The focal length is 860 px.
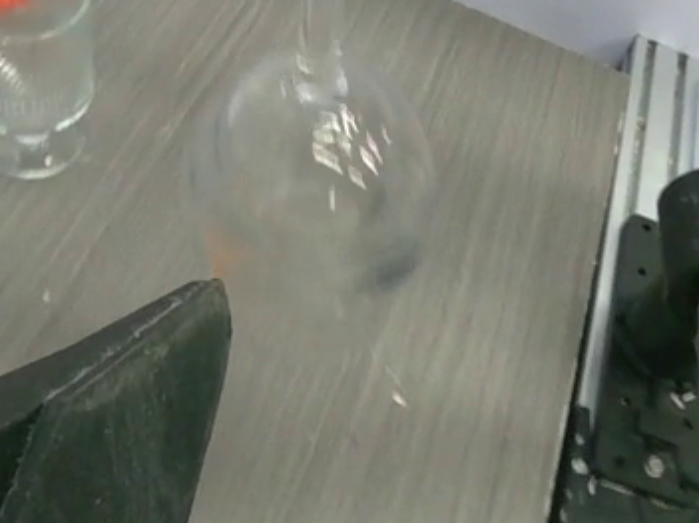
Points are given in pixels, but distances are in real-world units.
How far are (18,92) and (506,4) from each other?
427 mm

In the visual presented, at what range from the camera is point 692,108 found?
67.5cm

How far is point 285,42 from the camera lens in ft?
2.040

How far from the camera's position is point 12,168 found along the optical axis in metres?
0.512

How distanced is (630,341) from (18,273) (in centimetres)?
34.9

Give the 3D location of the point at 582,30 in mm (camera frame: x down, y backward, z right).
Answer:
(-202, -722, 204)

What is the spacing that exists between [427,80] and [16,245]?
30.0cm

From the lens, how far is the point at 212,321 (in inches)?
5.85

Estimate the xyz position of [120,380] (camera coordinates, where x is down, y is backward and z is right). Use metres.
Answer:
(0.014, -0.112, -0.027)

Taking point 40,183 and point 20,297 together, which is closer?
point 20,297

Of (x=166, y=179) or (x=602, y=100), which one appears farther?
(x=602, y=100)

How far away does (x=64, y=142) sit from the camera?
20.10 inches

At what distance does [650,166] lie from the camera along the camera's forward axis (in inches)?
24.64

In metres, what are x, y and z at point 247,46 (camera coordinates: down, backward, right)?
(-0.152, -0.611, -0.069)

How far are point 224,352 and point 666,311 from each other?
374 millimetres

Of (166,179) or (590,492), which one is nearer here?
(590,492)

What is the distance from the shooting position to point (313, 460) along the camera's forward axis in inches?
17.99

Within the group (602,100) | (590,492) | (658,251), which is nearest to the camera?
(590,492)

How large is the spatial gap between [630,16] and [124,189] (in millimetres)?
442

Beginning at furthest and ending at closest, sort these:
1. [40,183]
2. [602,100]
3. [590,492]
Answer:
[602,100]
[40,183]
[590,492]

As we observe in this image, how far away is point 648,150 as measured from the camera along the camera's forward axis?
63.5 cm

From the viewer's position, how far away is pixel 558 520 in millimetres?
466

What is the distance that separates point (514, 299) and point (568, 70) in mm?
235
